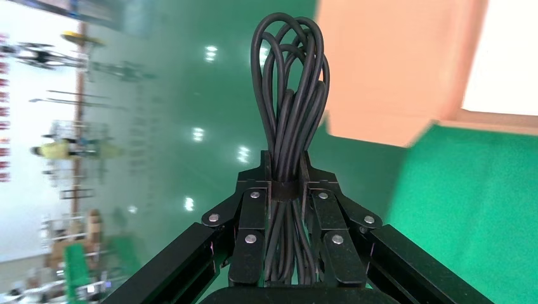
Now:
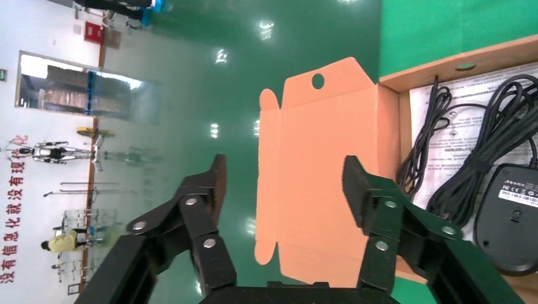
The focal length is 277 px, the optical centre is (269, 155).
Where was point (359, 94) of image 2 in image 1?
out of view
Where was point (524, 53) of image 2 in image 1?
out of view
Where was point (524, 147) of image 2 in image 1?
out of view
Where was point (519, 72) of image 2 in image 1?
out of view
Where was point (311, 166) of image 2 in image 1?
[375, 35]
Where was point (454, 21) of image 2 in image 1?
out of view
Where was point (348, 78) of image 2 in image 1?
out of view
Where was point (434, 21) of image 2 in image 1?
out of view
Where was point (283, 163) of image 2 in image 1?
[342, 34]
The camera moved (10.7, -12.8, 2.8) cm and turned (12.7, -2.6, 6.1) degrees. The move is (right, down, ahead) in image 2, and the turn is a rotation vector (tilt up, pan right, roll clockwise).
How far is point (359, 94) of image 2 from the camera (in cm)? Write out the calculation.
Match in image 1: out of view, so can't triangulate
Estimated depth ~ 37.7 cm
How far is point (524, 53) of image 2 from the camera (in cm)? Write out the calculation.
Match in image 1: out of view, so can't triangulate
Estimated depth ~ 25.9 cm
